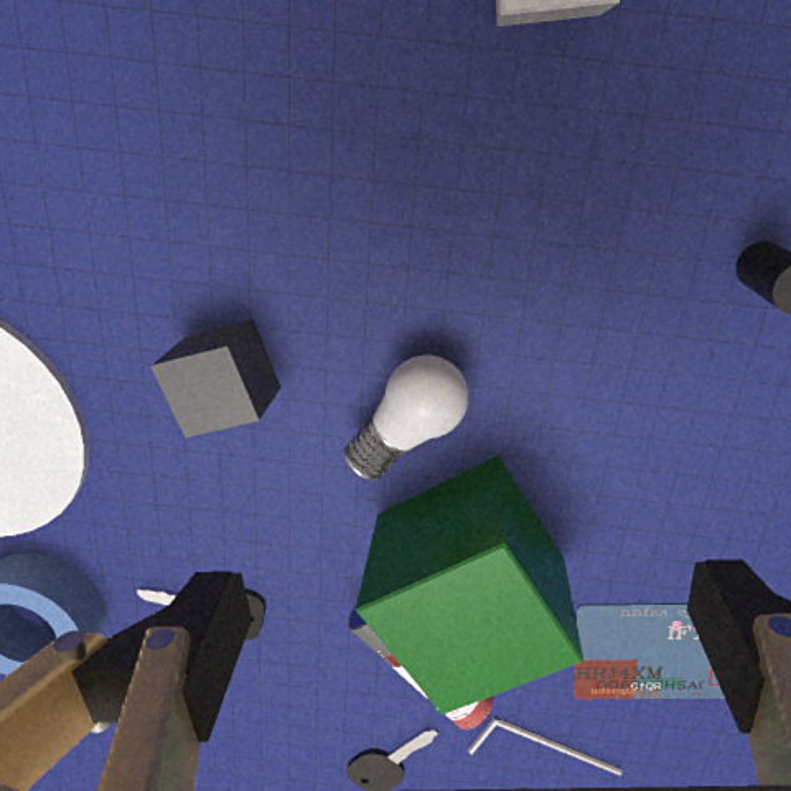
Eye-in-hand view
Want to know: the cube located at x=468, y=589 or the card, nearer the gripper tips?
cube

Gripper fingertips — closer to the key located at x=386, y=763 or the cube located at x=218, y=379?
cube

I'm trying to aim at the hex key located at x=541, y=740 — tell me the sideways and up/down shift. [millimeters] Digits only. Use signs: + is right and up.
[+40, -189]

